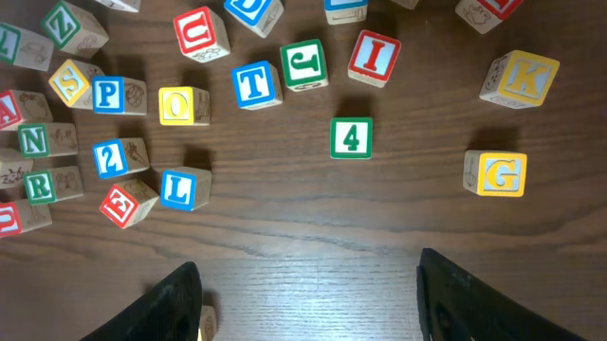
From the camera's perspective, is 'to the left of the cube @ (494, 169)' a wrong description of where the wooden block @ (26, 47) is? -> no
To widen the gap between the cube @ (494, 169) and the wooden block @ (26, 47) by nudging only the wooden block @ (26, 47), which side of the wooden block @ (26, 47) do you touch, right or left, in the camera's view? -> right
To crop the wooden block @ (26, 47) out of the photo while keeping the cube @ (494, 169), which edge should you trim from: top or bottom? -> top
